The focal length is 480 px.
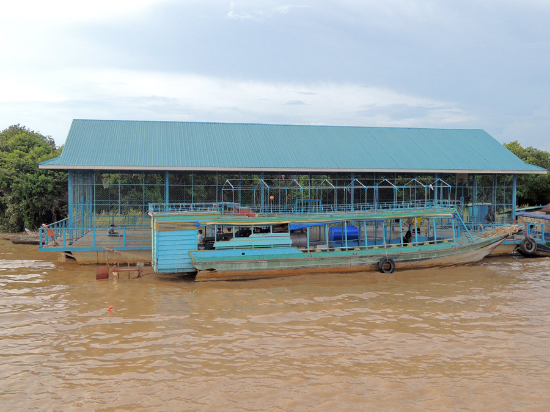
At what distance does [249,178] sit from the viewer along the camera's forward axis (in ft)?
87.8

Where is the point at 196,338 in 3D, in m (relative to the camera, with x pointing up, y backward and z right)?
(-3.49, -12.48, -2.06)

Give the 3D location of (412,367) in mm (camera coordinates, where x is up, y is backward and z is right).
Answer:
(-3636, -10668, 3090)

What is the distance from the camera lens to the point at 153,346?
11834 mm

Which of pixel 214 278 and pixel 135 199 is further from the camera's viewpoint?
pixel 135 199

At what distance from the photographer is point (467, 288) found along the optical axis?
18.2 m

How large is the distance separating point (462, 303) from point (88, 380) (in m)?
11.8

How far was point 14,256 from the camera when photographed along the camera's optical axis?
2541 cm

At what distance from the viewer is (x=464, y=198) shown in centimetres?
2942

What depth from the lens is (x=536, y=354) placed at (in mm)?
11434

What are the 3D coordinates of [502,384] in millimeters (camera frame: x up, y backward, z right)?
(-3723, -9865, 4734)

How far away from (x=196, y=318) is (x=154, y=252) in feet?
18.0

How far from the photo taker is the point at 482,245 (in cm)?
2230

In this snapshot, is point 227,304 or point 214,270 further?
point 214,270

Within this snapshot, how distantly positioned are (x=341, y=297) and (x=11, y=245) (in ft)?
73.4

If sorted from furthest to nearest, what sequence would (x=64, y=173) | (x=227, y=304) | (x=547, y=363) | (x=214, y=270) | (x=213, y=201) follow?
1. (x=64, y=173)
2. (x=213, y=201)
3. (x=214, y=270)
4. (x=227, y=304)
5. (x=547, y=363)

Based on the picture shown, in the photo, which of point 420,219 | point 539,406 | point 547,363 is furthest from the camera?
point 420,219

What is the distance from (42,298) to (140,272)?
4356 mm

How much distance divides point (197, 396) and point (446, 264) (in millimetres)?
15863

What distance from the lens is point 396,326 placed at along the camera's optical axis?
13445 millimetres

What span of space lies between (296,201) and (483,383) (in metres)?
15.8

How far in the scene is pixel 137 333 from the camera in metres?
12.8

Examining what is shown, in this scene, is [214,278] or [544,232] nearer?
[214,278]
